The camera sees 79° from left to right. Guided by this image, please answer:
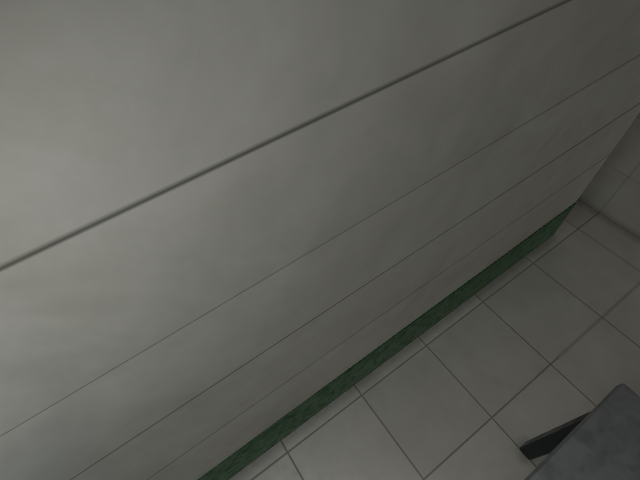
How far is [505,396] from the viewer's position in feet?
5.654

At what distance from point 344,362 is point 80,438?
2.990 feet

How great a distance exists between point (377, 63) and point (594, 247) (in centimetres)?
219.1

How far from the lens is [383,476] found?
156.8 centimetres

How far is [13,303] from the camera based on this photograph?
46.5 centimetres

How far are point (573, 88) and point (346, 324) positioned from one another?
2.970ft

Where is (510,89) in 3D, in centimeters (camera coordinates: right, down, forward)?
(40.9, -32.3, 82.8)

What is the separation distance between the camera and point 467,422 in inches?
65.71

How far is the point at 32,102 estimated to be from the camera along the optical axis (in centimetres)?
34.3

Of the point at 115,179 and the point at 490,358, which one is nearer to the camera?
the point at 115,179

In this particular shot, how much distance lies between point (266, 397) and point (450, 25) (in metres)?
1.096

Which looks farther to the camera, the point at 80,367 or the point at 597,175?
the point at 597,175

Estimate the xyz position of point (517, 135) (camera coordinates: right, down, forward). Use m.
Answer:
(0.517, -0.274, 1.009)

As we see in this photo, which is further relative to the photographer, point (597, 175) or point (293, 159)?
point (597, 175)

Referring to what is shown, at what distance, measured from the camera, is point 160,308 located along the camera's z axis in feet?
2.068

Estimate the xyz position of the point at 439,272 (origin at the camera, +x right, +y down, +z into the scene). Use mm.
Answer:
(438, 119, 1412)

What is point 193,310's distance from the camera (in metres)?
0.687

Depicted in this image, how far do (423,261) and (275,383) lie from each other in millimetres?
597

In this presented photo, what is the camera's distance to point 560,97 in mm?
1010

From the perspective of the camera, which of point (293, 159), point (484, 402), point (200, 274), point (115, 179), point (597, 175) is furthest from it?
point (597, 175)

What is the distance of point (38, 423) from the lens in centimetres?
64.2

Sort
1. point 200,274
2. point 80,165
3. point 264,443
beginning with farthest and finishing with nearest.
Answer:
point 264,443
point 200,274
point 80,165

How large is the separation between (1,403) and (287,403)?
3.140 feet
